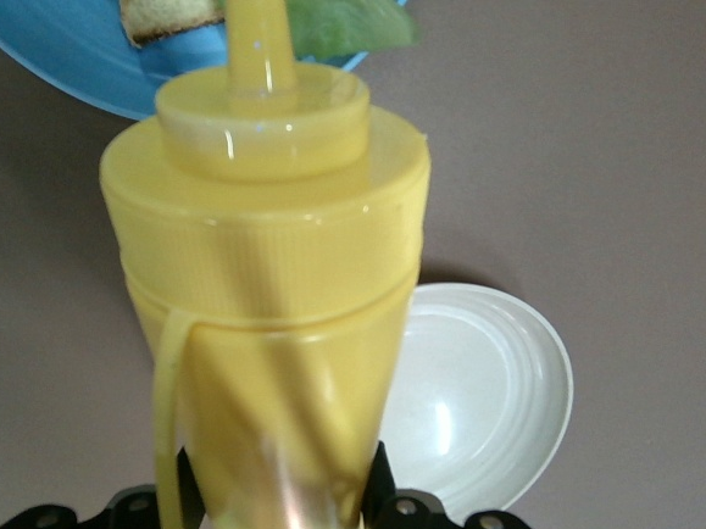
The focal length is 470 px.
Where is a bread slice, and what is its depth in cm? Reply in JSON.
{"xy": [149, 21], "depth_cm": 18.9}
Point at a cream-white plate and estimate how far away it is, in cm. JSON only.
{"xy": [477, 415], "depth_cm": 31.7}
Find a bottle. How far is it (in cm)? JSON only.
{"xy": [265, 200], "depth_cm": 7.4}
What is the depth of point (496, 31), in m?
0.230
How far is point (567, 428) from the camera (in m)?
0.346
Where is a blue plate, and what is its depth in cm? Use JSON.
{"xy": [70, 42], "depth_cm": 19.1}
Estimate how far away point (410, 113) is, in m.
0.237
